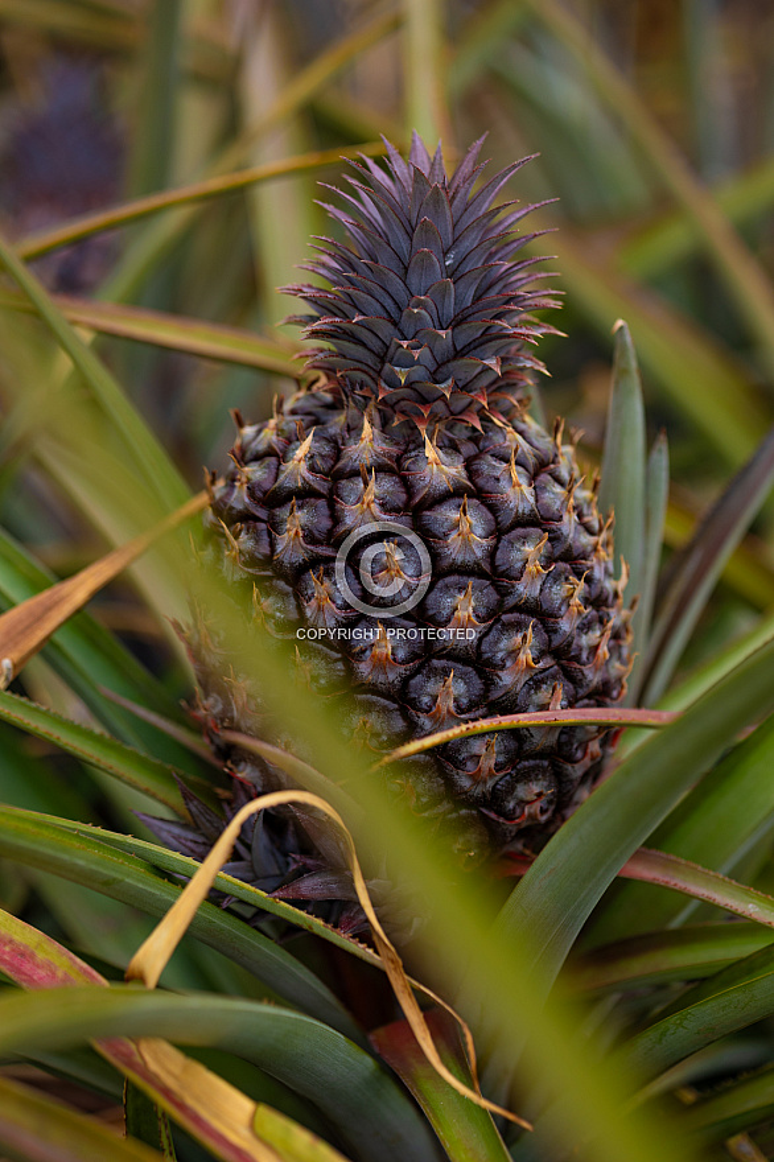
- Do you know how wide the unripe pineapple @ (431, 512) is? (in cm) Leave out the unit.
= 12.5
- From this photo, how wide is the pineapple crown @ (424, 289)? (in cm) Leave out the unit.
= 8.7
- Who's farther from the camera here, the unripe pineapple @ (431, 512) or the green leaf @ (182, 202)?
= green leaf
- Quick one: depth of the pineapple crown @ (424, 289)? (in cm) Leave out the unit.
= 36.0
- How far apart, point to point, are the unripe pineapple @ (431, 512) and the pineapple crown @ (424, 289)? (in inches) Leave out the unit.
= 3.1
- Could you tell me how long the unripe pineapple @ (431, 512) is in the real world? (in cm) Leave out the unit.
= 23.8
